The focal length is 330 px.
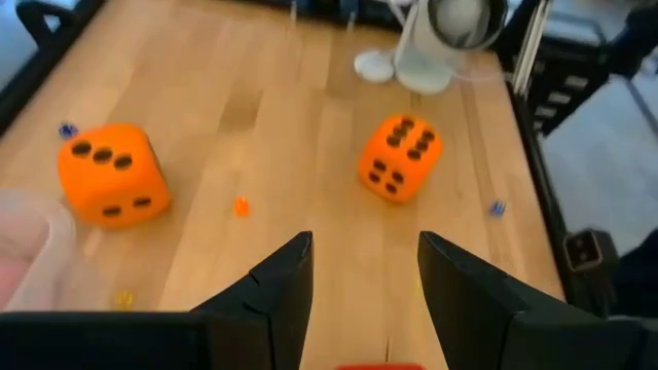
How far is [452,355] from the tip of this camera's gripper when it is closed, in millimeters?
41

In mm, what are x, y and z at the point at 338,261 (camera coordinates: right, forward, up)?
(8, 394, -86)

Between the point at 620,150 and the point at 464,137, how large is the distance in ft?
5.692

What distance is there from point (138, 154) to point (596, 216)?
1.758 meters

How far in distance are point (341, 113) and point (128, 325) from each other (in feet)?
1.647

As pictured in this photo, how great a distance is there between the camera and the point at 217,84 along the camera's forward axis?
0.507m

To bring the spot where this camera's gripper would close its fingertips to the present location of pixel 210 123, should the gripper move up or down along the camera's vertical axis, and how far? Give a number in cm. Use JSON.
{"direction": "up", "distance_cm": 11.0}

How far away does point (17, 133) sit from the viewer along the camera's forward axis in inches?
16.09

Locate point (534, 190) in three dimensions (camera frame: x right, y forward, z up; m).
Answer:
(0.309, 0.504, -0.003)

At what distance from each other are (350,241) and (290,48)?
0.364m

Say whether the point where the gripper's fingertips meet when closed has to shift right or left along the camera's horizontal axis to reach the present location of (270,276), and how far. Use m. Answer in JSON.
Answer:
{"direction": "left", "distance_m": 0.024}

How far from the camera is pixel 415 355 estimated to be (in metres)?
0.353

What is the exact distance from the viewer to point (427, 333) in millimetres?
367

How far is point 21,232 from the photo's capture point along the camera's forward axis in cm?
24.2

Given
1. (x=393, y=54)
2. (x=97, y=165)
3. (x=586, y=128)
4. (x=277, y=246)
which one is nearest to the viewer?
(x=97, y=165)

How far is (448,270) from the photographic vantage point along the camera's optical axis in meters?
0.082

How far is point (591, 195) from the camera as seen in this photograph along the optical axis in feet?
4.939

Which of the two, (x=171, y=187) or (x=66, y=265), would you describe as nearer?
(x=66, y=265)

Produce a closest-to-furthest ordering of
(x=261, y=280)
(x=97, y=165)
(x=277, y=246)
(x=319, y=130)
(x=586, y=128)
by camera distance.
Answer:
(x=261, y=280) → (x=97, y=165) → (x=277, y=246) → (x=319, y=130) → (x=586, y=128)

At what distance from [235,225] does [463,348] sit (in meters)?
0.350

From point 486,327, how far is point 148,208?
37.2cm

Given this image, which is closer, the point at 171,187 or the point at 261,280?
the point at 261,280

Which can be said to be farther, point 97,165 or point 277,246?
point 277,246

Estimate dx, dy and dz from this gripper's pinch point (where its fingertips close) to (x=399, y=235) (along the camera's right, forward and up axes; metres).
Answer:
(0.076, 0.316, -0.041)

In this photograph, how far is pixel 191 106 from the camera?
478 millimetres

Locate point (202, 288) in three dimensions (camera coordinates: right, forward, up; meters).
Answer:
(-0.138, 0.352, -0.106)

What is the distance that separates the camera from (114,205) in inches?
13.01
